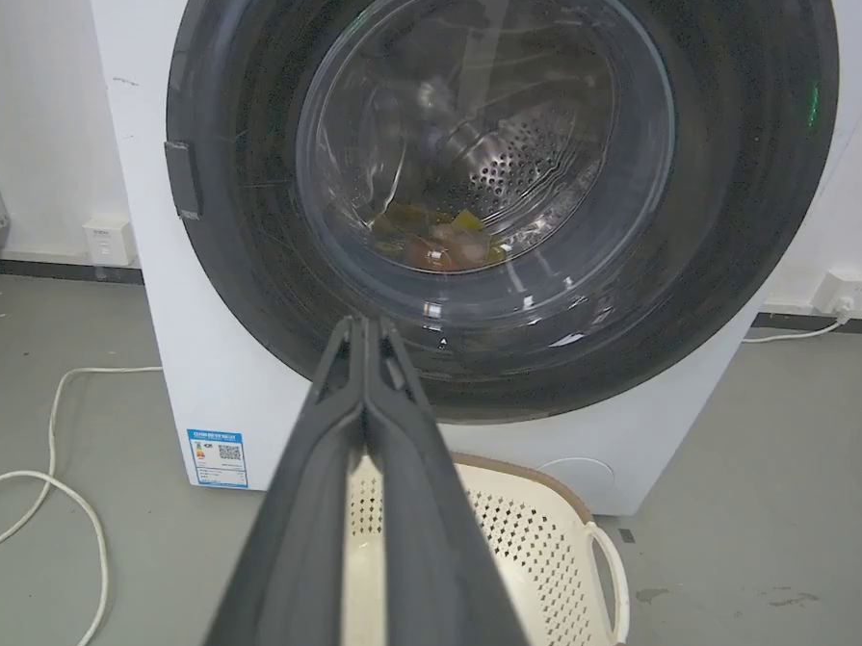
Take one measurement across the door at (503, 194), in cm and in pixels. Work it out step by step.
Real size ≈ 49.0 cm
Opposite edges: (173, 194), (814, 194)
Size in pixels = 814 - 173 = 641 px
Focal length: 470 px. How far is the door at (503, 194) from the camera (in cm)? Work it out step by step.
Distance from the camera = focal length * real size / size in pixels = 470 * 49.0 / 641 = 35.9 cm
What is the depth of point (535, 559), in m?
0.565
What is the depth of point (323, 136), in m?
0.406
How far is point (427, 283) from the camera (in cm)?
48.5
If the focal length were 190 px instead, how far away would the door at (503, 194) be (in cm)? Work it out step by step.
Distance from the camera = focal length * real size / size in pixels = 190 * 49.0 / 641 = 14.5 cm
